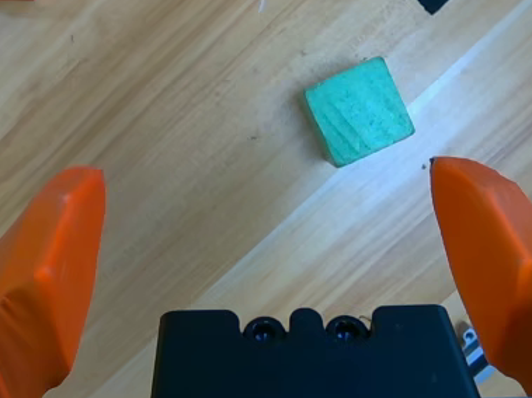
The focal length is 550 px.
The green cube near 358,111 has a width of 4.0 centimeters.
